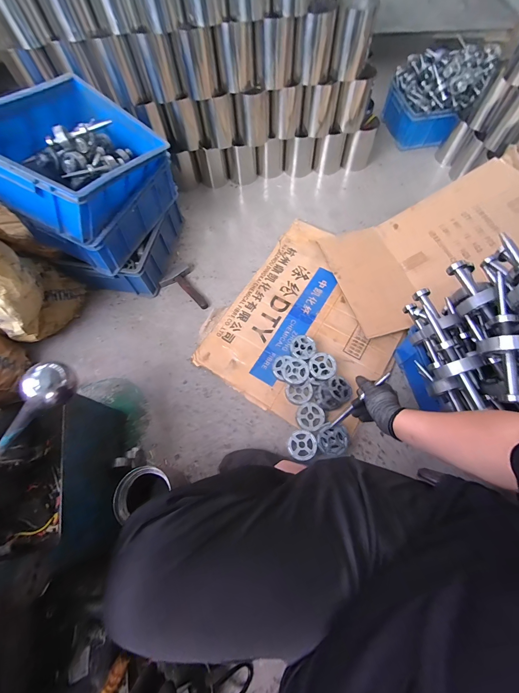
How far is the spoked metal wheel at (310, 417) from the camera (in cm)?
80.0
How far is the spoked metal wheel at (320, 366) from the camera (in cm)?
83.5
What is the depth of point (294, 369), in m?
0.837
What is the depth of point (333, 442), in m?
0.745
